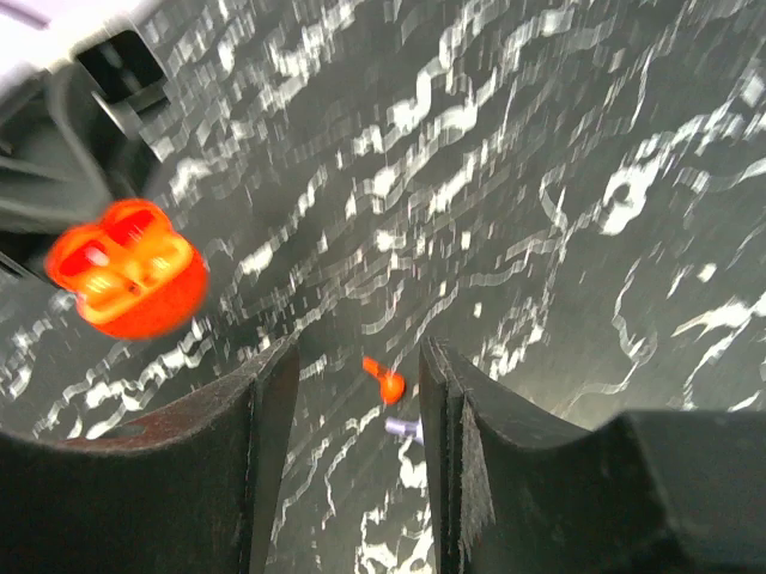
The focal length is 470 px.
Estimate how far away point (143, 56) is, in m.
0.28
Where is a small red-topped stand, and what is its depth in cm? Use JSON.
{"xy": [137, 275], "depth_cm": 18.5}
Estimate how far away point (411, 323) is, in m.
0.30
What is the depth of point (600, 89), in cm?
32.2
